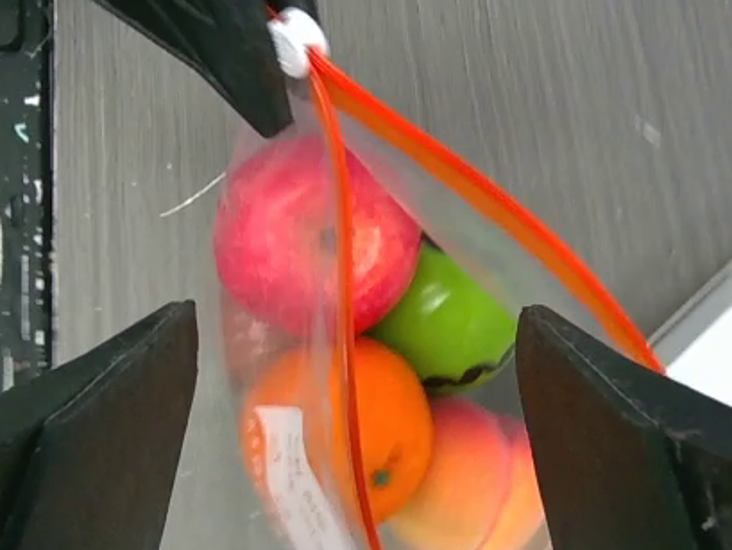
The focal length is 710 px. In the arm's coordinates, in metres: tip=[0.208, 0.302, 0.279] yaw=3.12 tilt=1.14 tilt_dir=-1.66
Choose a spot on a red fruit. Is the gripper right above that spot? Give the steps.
Red fruit: pixel (276, 242)
Spot straight below the gripper: (334, 340)
Error right in the image: about -0.016 m
Error up in the image: about 0.041 m
Image right, in the arm's axes = (cos(yaw), sin(yaw)) = (cos(3.12), sin(3.12)) = (-1.000, 0.022)
Image up, in the arm's axes = (-sin(yaw), cos(yaw)) = (-0.022, -1.000)
Move = error right * image right + error up * image up = -0.016 * (-1.000, 0.022) + 0.041 * (-0.022, -1.000) = (0.015, -0.041) m
New position = tip + move = (0.208, 0.302) + (0.015, -0.041) = (0.223, 0.261) m
Length of the move = sqrt(0.015^2 + (-0.041)^2) = 0.044 m
Lined up (within 0.02 m)? 0.044 >= 0.02, so no
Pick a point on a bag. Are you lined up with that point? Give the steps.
Bag: pixel (380, 269)
Spot straight below the gripper: (334, 340)
Error right in the image: about 0.022 m
Error up in the image: about 0.033 m
Image right, in the arm's axes = (cos(yaw), sin(yaw)) = (cos(3.12), sin(3.12)) = (-1.000, 0.022)
Image up, in the arm's axes = (-sin(yaw), cos(yaw)) = (-0.022, -1.000)
Move = error right * image right + error up * image up = 0.022 * (-1.000, 0.022) + 0.033 * (-0.022, -1.000) = (-0.023, -0.033) m
New position = tip + move = (0.208, 0.302) + (-0.023, -0.033) = (0.185, 0.269) m
Length of the move = sqrt((-0.023)^2 + (-0.033)^2) = 0.040 m
Lined up (within 0.02 m)? 0.040 >= 0.02, so no
